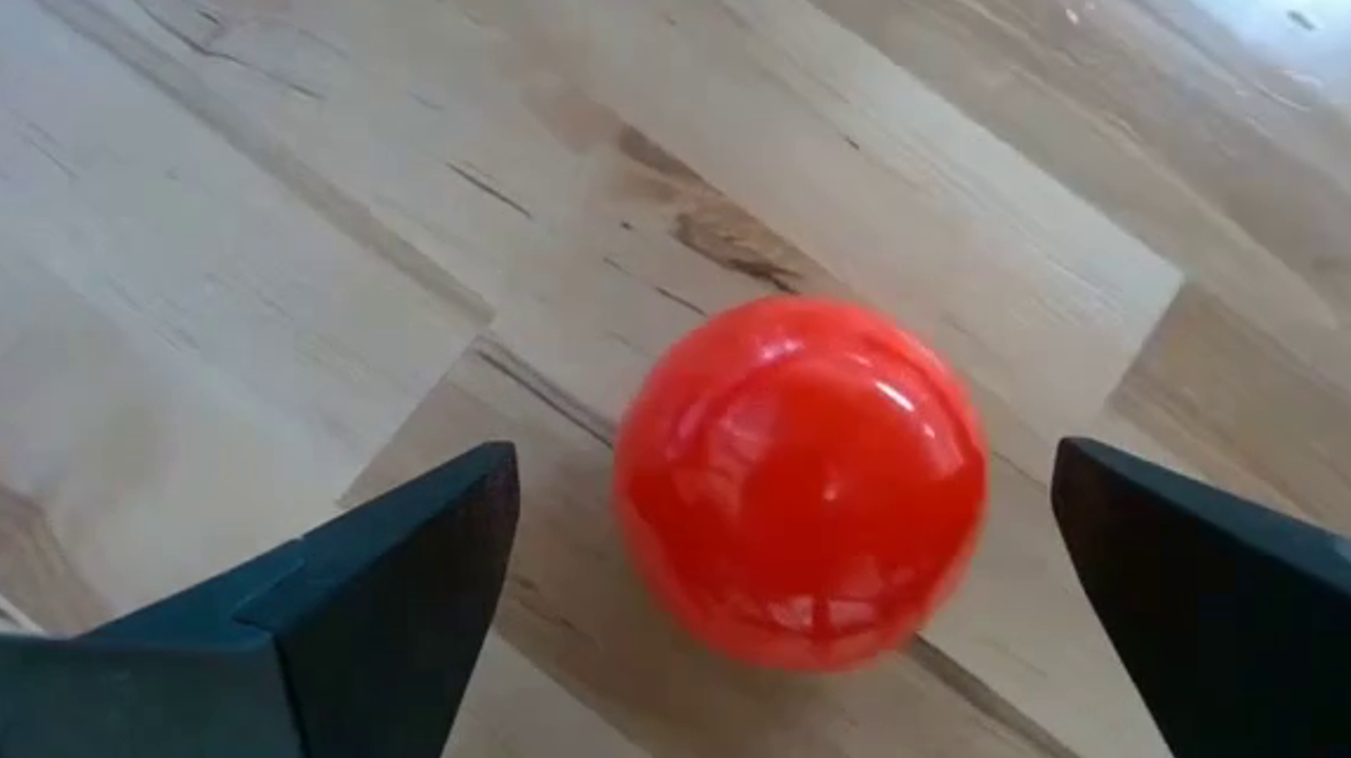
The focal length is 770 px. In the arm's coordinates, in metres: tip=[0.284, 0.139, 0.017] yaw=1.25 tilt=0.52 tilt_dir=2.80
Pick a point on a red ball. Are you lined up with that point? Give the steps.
Red ball: at (796, 481)
Going straight down, the gripper lands at: (788, 471)
Gap right in the picture ≈ 0.000 m
Gap up in the picture ≈ -0.001 m
Picture right, in the arm's axes = (cos(yaw), sin(yaw)) = (cos(1.25), sin(1.25)) = (0.315, 0.949)
Picture up, in the arm's axes = (-sin(yaw), cos(yaw)) = (-0.949, 0.315)
Move = gap right · picture right + gap up · picture up = 0.000 · (0.315, 0.949) + (-0.001) · (-0.949, 0.315) = (0.001, 0.000) m
Goal = tip + move = (0.284, 0.139) + (0.001, 0.000) = (0.285, 0.139) m
Length of the move = √(0.001² + 0.000²) = 0.001 m
Lined up (within 0.02 m)? 0.001 < 0.02, so yes
